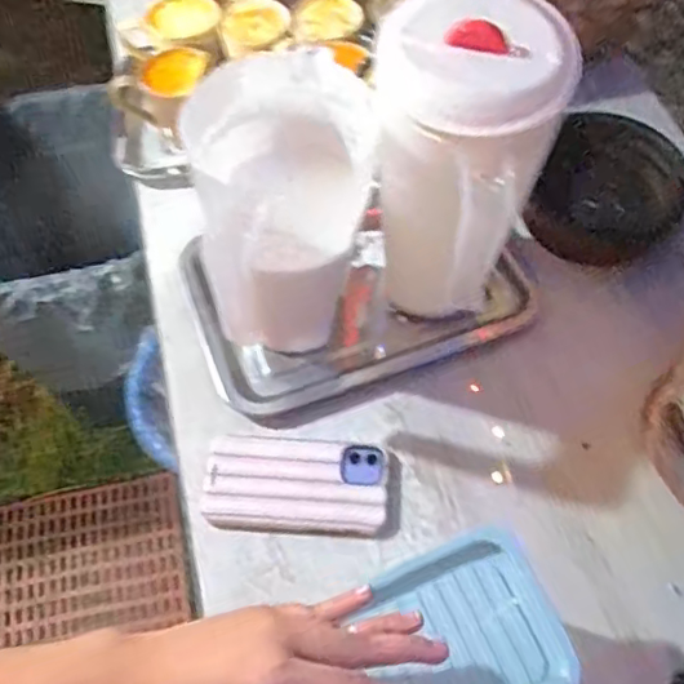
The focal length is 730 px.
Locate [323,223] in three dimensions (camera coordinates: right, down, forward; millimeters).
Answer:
(-14, -88, 545)

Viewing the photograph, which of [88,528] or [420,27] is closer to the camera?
[420,27]

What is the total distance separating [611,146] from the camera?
0.704m

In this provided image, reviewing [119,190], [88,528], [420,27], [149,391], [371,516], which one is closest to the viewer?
[420,27]

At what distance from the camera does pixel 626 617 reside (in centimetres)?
55.5

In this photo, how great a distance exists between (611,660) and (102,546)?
3.410 feet

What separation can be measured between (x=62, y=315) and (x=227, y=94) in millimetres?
596

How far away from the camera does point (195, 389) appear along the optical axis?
0.641m

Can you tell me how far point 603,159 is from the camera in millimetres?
706

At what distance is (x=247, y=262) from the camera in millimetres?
549

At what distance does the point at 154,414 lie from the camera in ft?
3.259

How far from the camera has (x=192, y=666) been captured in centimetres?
36.9

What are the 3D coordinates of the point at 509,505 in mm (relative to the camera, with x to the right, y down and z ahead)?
(138, 134, 600)

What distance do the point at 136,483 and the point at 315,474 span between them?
875 mm

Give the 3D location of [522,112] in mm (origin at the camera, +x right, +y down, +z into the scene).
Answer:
(117, -148, 472)

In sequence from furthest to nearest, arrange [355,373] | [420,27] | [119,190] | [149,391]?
[119,190]
[149,391]
[355,373]
[420,27]

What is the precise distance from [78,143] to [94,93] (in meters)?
0.087

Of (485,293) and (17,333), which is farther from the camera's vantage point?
(17,333)

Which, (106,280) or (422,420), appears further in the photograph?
(106,280)

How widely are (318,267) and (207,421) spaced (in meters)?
0.180

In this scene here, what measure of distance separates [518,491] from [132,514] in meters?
0.951

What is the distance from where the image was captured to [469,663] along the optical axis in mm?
446

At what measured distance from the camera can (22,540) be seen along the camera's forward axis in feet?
4.370
